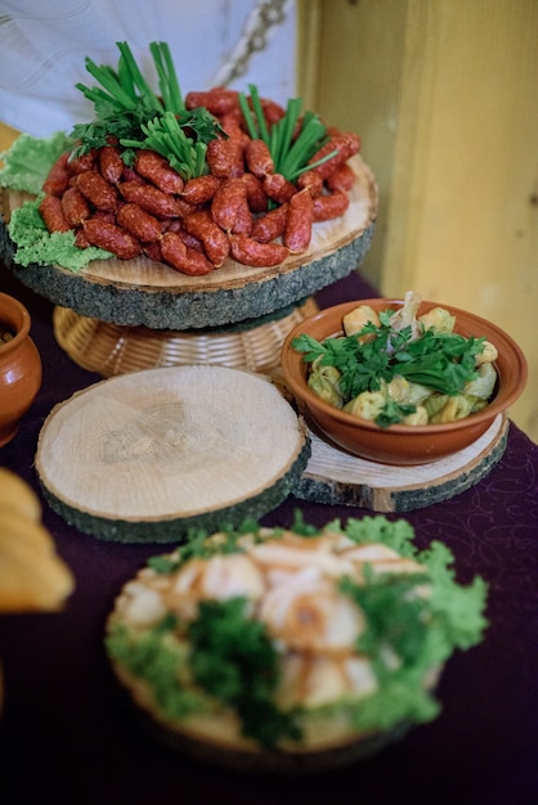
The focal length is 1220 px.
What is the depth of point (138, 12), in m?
1.485
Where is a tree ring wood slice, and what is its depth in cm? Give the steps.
Location: (170, 453)
Edge pixels: (36, 468), (306, 435)
Span in pixels = √((306 − 36)² + (468 − 435)²) = 272 px
Actual span ≈ 23.5 cm
Distance = focal length × actual span / span in pixels = 1220 × 23.5 / 272 = 105.4 cm
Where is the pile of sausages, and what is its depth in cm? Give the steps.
Location: (205, 201)
Edge pixels: (40, 208), (352, 185)
Span in pixels = √((352 − 40)² + (208 − 185)²) = 313 px
Actual span ≈ 30.5 cm
Distance = focal length × actual span / span in pixels = 1220 × 30.5 / 313 = 118.9 cm
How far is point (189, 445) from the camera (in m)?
1.058
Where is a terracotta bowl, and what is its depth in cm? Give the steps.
Location: (402, 435)
Edge pixels: (288, 388), (520, 394)
Span in pixels = √((520 − 288)² + (394 − 388)²) = 232 px
Actual span ≈ 19.8 cm
Distance = focal length × actual span / span in pixels = 1220 × 19.8 / 232 = 104.1 cm
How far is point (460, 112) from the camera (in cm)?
148.7
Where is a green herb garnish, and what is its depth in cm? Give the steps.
Location: (395, 360)
Edge pixels: (303, 358), (475, 365)
Span in pixels = √((475 − 303)² + (365 − 358)²) = 172 px
Actual span ≈ 15.2 cm
Distance = focal length × actual span / span in pixels = 1220 × 15.2 / 172 = 107.8 cm
